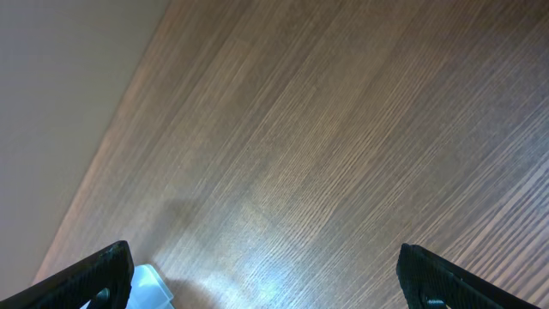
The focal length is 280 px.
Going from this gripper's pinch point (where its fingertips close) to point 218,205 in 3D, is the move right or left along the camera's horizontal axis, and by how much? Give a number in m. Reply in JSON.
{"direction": "left", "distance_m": 0.074}

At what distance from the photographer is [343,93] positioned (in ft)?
1.067

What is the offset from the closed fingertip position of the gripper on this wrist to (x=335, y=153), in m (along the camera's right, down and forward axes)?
(0.075, -0.035, 0.230)

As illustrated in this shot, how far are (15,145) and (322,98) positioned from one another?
1.413 ft

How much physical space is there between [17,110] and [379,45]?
469mm

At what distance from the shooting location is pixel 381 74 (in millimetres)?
310

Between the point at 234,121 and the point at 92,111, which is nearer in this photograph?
the point at 234,121

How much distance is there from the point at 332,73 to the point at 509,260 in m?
0.257

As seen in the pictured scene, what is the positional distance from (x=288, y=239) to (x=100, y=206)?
0.344 m

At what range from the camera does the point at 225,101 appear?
1.273ft

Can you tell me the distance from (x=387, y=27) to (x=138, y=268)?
471 millimetres

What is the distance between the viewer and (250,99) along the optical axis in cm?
37.3

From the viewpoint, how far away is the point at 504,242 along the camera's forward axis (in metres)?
0.259

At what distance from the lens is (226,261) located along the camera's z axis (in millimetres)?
374

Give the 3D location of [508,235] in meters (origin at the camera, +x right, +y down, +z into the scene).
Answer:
(0.221, 0.077, 0.258)

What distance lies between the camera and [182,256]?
0.403 meters

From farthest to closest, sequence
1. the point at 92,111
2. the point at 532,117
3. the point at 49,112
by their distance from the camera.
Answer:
1. the point at 92,111
2. the point at 49,112
3. the point at 532,117

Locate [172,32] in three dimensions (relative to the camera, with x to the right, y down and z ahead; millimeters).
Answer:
(-155, -190, 433)

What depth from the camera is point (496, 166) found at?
0.867 feet

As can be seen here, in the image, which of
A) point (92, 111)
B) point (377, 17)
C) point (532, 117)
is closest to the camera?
point (532, 117)

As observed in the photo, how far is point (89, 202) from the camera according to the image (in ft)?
1.602

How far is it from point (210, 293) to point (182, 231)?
0.095 m

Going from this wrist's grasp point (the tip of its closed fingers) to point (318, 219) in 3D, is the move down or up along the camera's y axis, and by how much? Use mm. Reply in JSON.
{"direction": "down", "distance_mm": 43}

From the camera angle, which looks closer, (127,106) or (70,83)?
(70,83)

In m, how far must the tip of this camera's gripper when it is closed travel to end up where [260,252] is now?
0.277

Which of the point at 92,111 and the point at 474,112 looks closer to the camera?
the point at 474,112

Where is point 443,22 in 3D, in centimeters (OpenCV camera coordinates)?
(18.0, -13.7, 28.8)
